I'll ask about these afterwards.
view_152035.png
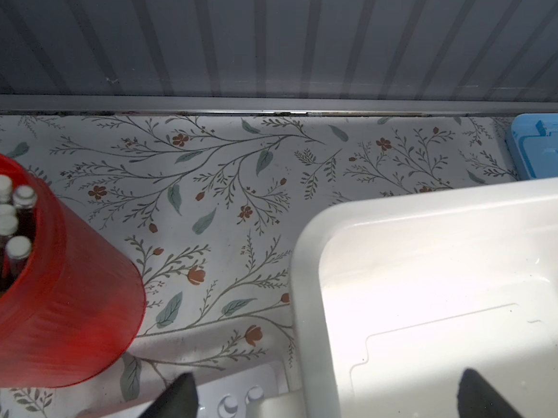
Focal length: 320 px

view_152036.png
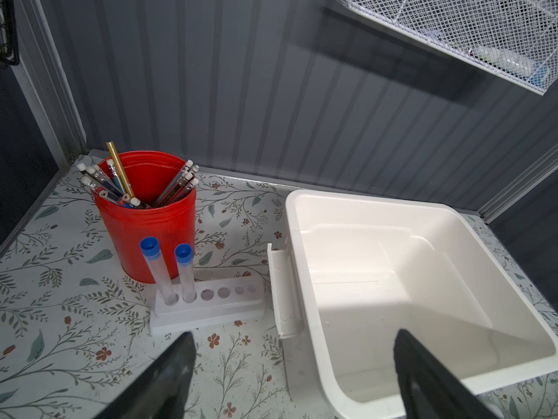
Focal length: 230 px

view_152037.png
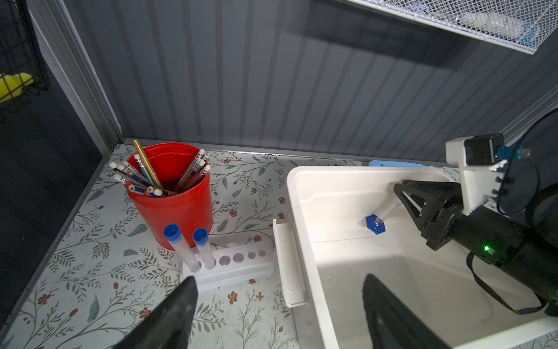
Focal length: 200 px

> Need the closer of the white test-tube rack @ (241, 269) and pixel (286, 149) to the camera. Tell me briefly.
The white test-tube rack @ (241, 269), by the look of it.
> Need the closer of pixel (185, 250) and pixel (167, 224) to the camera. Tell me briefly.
Pixel (185, 250) is in front.
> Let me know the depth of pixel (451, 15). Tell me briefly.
About 29.6 cm.
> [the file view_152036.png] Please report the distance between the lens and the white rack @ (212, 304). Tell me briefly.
I'd estimate 32.0 cm.
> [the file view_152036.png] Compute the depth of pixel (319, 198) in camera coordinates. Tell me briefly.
Roughly 33.1 cm from the viewpoint.
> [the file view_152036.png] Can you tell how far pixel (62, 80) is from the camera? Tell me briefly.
Looks like 43.8 cm.
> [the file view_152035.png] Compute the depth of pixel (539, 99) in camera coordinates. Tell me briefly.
About 45.5 cm.
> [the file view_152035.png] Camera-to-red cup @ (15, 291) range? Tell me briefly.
About 15.7 cm from the camera.
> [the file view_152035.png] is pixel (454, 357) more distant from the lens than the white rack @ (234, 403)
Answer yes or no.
Yes.
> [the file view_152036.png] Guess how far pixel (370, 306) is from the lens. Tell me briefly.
Approximately 43.0 cm.
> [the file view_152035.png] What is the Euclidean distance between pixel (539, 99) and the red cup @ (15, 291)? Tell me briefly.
The distance is about 63.5 cm.
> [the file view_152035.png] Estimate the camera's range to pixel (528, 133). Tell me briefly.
The depth is 39.6 cm.
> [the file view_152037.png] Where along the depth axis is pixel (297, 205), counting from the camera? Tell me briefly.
It's roughly 25.5 cm from the lens.
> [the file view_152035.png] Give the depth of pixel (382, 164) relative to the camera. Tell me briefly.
The depth is 37.3 cm.
